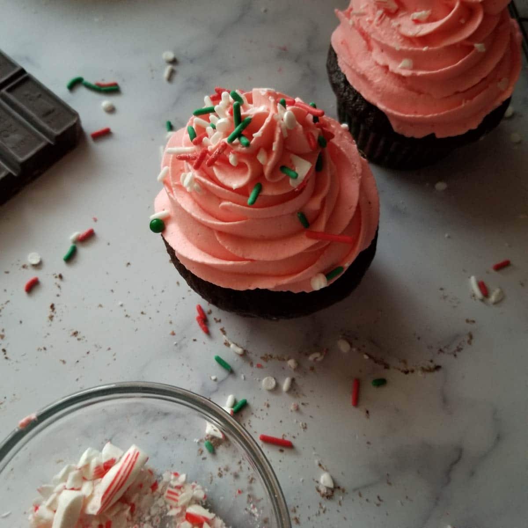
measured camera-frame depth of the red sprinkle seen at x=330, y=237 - 24 cm
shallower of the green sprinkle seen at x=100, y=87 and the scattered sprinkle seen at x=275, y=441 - the scattered sprinkle
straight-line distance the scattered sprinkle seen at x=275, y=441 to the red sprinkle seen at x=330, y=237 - 7 cm
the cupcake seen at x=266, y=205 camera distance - 24 cm
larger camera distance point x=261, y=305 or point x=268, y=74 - point x=268, y=74
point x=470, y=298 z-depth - 29 cm
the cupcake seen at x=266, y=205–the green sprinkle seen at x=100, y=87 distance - 12 cm
